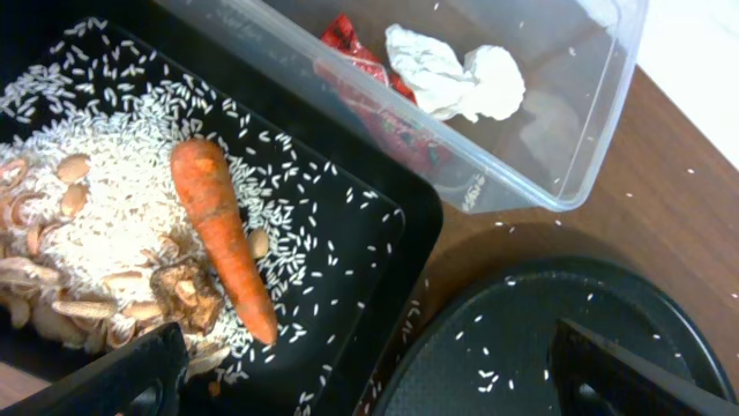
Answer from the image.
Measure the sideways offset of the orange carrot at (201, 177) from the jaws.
Left 94mm.
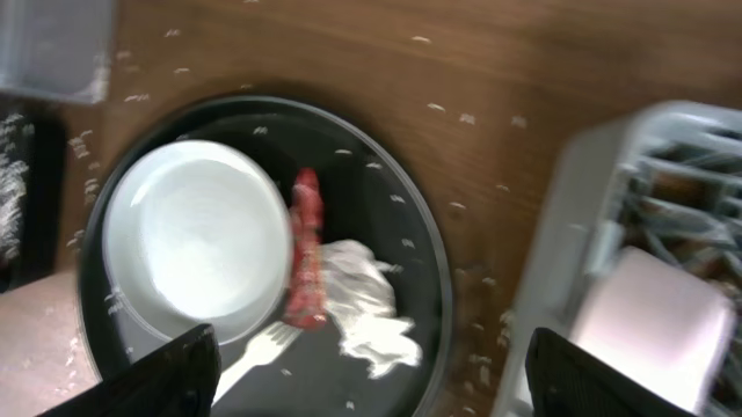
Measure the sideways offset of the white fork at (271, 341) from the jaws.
Left 88mm.
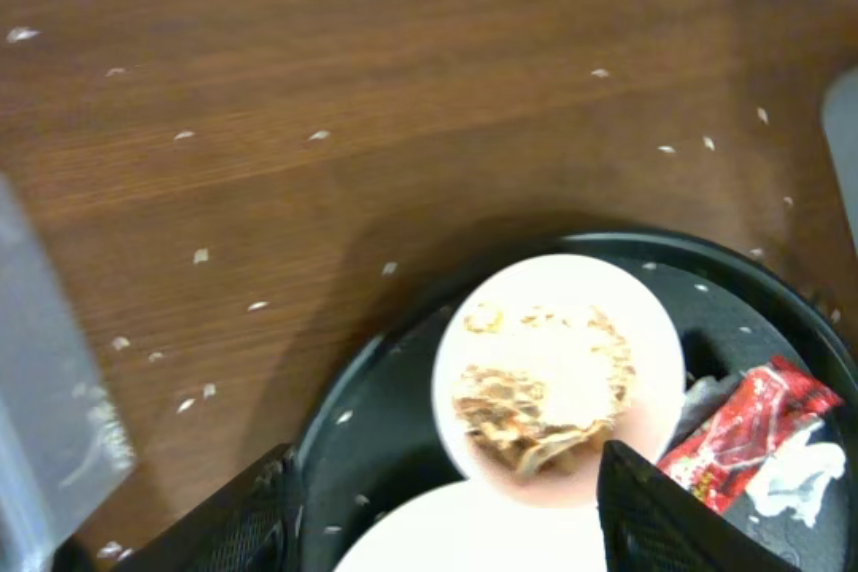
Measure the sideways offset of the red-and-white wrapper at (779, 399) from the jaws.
Right 176mm.
